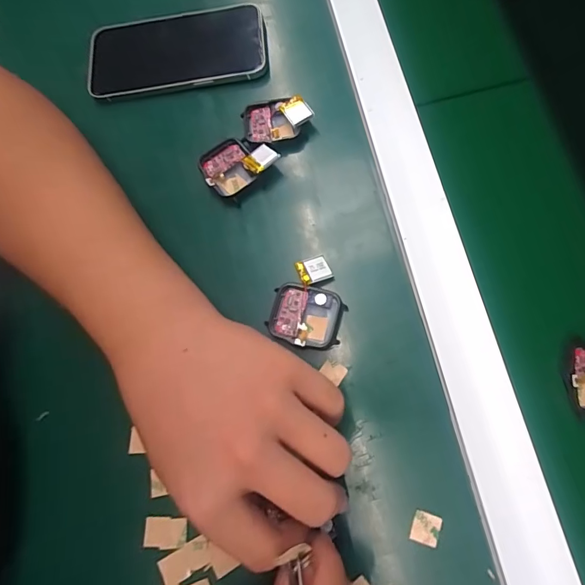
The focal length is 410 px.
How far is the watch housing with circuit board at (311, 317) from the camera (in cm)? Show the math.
Opposite edges: (271, 308), (339, 328)
Actual size across the line of sight ≈ 4.6 cm
Size in pixels = √((339 - 271)² + (328 - 308)²) = 71 px
Distance = focal length · actual size / size in pixels = 410 · 4.6 / 71 = 26.6 cm
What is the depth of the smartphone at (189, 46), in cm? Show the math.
Opposite edges: (89, 64), (266, 39)
Actual size across the line of sight ≈ 14.8 cm
Size in pixels = √((266 - 89)² + (64 - 39)²) = 179 px
Distance = focal length · actual size / size in pixels = 410 · 14.8 / 179 = 33.9 cm
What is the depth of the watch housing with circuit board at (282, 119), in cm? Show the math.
Opposite edges: (243, 127), (313, 113)
Actual size across the line of sight ≈ 5.4 cm
Size in pixels = √((313 - 243)² + (127 - 113)²) = 71 px
Distance = focal length · actual size / size in pixels = 410 · 5.4 / 71 = 31.2 cm
